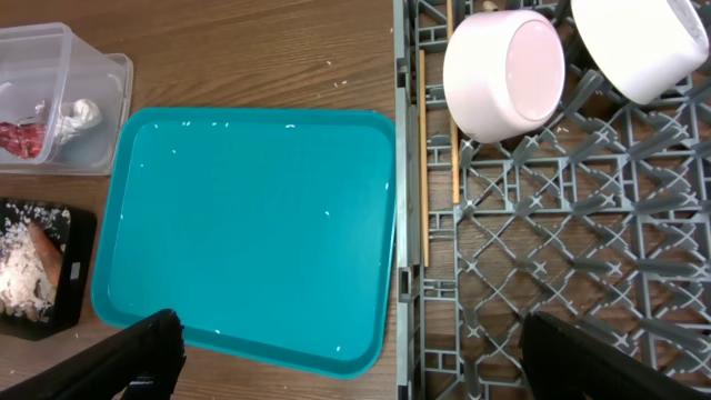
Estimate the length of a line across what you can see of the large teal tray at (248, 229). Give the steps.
Real size ≈ 30.6 cm
Opposite edges: (232, 353), (261, 108)
Size in pixels = sqrt((261 - 232)^2 + (353 - 108)^2) = 247 px
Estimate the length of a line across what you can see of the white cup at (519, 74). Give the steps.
Real size ≈ 10.9 cm
Opposite edges: (443, 81), (565, 71)
Size in pixels = sqrt((565 - 443)^2 + (81 - 71)^2) = 122 px
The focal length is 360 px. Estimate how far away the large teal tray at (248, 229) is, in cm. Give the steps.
Depth = focal length * real size / size in pixels = 360 * 30.6 / 247 = 44.6 cm
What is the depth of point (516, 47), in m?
0.282
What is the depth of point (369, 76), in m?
0.448
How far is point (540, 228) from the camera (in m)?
0.358
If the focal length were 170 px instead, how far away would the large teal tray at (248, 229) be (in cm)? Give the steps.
Depth = focal length * real size / size in pixels = 170 * 30.6 / 247 = 21.1 cm
